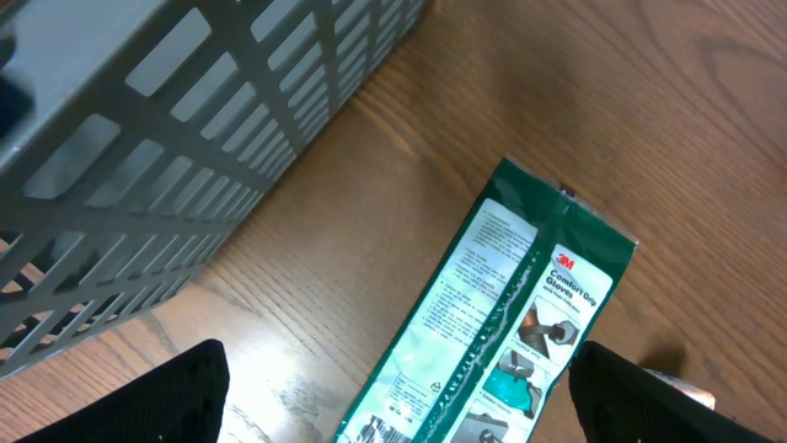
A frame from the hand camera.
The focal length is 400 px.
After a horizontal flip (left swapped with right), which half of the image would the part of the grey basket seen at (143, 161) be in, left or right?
Right.
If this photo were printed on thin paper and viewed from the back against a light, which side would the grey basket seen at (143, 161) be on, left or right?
Right.
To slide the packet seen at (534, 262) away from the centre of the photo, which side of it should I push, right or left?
Left.
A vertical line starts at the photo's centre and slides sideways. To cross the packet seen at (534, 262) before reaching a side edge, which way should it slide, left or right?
Right.
